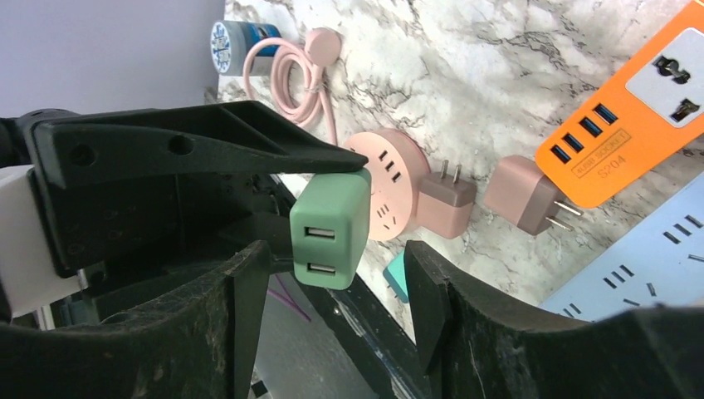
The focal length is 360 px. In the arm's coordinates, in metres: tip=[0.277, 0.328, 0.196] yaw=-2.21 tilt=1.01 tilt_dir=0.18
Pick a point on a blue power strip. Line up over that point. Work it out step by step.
Blue power strip: pixel (646, 273)
Going straight down, the gripper lands at: (512, 189)
Error right in the image ≈ 0.080 m
Error up in the image ≈ -0.034 m
Image right, in the arm's axes = (cos(yaw), sin(yaw)) = (cos(-2.21), sin(-2.21)) = (-0.597, -0.803)
Image up, in the arm's axes = (-sin(yaw), cos(yaw)) = (0.803, -0.597)
Move = error right · image right + error up · image up = 0.080 · (-0.597, -0.803) + (-0.034) · (0.803, -0.597) = (-0.075, -0.044) m
Target = tip + move = (0.277, 0.328) + (-0.075, -0.044) = (0.202, 0.284) m
Distance to move = √((-0.075)² + (-0.044)²) = 0.087 m
Lined up already (within 0.02 m)? 0.087 ≥ 0.02, so no
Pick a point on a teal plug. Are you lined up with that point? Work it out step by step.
Teal plug: pixel (329, 216)
Going straight down, the gripper lands at: (512, 189)
Error right in the image ≈ 0.001 m
Error up in the image ≈ 0.014 m (measured in the arm's xy plane; from this camera angle, the point appears below the landing spot)
Image right, in the arm's axes = (cos(yaw), sin(yaw)) = (cos(-2.21), sin(-2.21)) = (-0.597, -0.803)
Image up, in the arm's axes = (-sin(yaw), cos(yaw)) = (0.803, -0.597)
Move = error right · image right + error up · image up = 0.001 · (-0.597, -0.803) + 0.014 · (0.803, -0.597) = (0.011, -0.009) m
Target = tip + move = (0.277, 0.328) + (0.011, -0.009) = (0.288, 0.319) m
Distance to move = √(0.011² + (-0.009)²) = 0.014 m
Lined up (within 0.02 m)? 0.014 < 0.02, so yes
